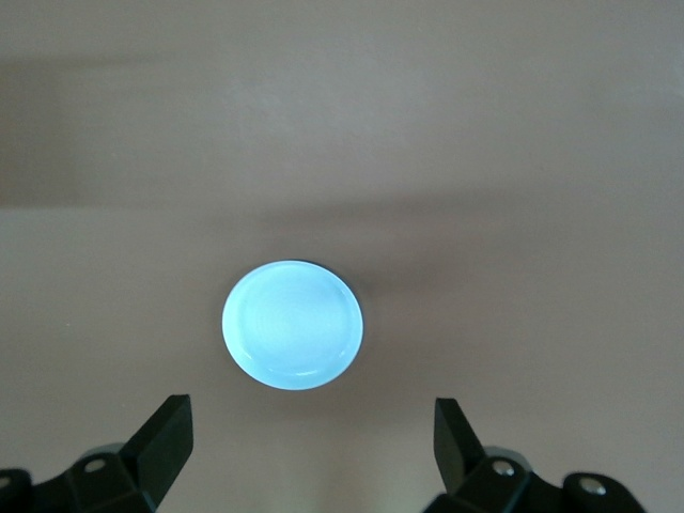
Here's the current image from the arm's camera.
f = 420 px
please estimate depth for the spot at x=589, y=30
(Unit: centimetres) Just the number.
48
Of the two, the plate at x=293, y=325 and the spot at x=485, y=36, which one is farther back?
plate at x=293, y=325
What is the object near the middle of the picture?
It is a round, pale blue object that looks like a small plate or dish.
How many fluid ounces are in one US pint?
There are 16 US fluid ounces in one US pint.
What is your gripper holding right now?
Nothing
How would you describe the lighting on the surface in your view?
The lighting is soft and somewhat dim, with faint shadows and reflections on the surface.
